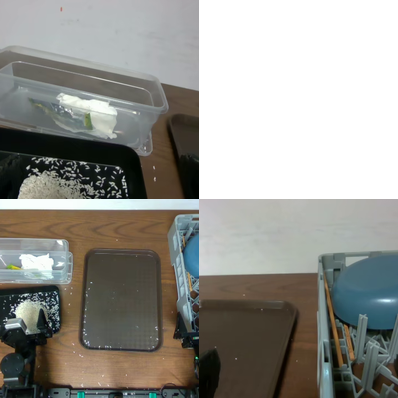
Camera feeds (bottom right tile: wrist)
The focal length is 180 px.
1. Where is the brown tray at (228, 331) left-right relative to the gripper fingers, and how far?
15.9 centimetres left
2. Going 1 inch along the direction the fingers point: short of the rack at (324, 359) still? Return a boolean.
true
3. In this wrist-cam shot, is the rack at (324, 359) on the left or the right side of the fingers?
right
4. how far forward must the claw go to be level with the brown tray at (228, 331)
23.7 centimetres
